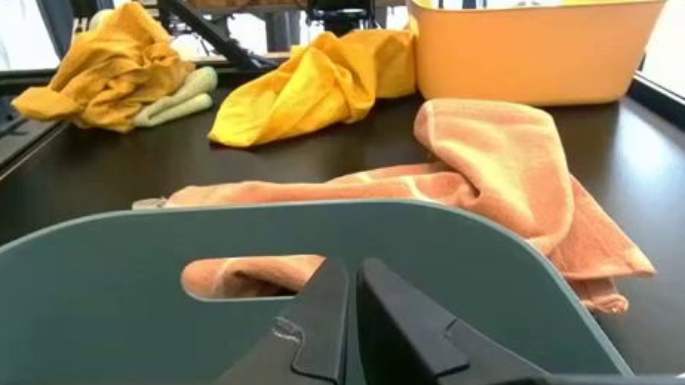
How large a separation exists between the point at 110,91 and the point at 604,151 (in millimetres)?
536

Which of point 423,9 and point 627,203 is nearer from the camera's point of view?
point 627,203

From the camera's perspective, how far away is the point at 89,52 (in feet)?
1.73

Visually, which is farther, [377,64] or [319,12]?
[319,12]

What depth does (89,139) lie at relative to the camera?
1.823 feet

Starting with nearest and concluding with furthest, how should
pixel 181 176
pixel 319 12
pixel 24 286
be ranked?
pixel 24 286 < pixel 181 176 < pixel 319 12

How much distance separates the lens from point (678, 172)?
446 mm

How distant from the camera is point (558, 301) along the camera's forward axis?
144mm

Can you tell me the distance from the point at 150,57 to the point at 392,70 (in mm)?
293

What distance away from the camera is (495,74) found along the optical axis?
538mm

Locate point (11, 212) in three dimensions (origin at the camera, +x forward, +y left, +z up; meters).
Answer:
(0.413, 0.298, -0.018)

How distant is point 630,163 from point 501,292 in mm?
361

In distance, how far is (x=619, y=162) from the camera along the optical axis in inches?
18.37

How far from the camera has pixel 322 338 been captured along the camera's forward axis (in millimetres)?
67

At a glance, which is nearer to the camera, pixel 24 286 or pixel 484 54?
pixel 24 286

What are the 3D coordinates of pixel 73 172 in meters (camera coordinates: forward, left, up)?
(0.479, 0.278, 0.021)

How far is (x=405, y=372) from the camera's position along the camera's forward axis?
70 millimetres

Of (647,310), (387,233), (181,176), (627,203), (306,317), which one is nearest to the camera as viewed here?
(306,317)

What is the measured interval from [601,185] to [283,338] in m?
0.43

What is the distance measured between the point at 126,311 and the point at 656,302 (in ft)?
0.98

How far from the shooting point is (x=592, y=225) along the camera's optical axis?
0.30m

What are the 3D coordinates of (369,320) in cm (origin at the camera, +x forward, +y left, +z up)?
(8.9, -0.5, -2.4)

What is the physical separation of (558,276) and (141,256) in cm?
14.7
